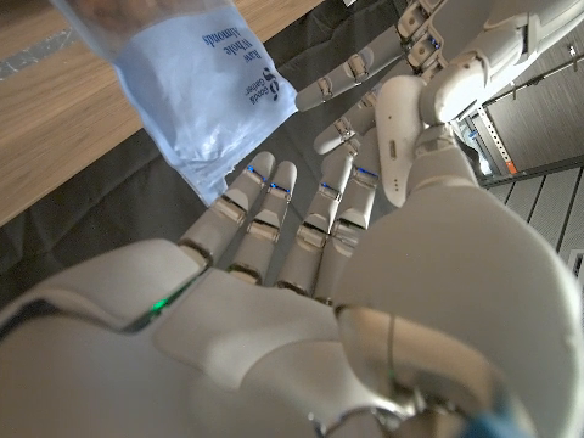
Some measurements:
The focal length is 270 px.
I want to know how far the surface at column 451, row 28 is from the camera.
approximately 17.7cm
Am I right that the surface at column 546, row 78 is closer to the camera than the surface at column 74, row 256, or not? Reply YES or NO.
NO
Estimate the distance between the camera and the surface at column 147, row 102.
approximately 17.3cm
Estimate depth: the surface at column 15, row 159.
approximately 33.2cm
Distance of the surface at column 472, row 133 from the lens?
approximately 212.6cm
